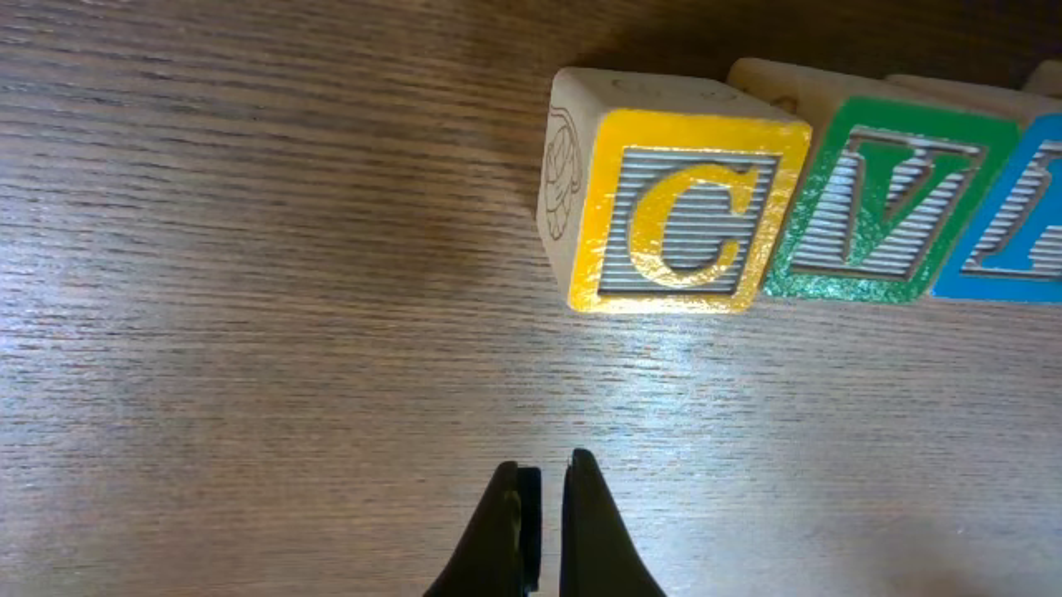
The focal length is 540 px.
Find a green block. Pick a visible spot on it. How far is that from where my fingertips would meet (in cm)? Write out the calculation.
Where the fingertips would meet: pixel (526, 489), depth ≈ 9.5 cm
Green block: pixel (908, 163), depth ≈ 7.4 cm
Forward = object depth − fingertip depth = 7.4 − 9.5 = -2.1 cm
Right of the fingertips ≈ 5.3 cm
Down from the fingertips ≈ -5.3 cm
Total distance = √(forward² + right² + down²) = √((-2.1)² + 5.3² + (-5.3)²) = 7.8 cm
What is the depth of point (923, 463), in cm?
16.5
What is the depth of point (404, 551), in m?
0.152
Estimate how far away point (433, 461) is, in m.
0.135
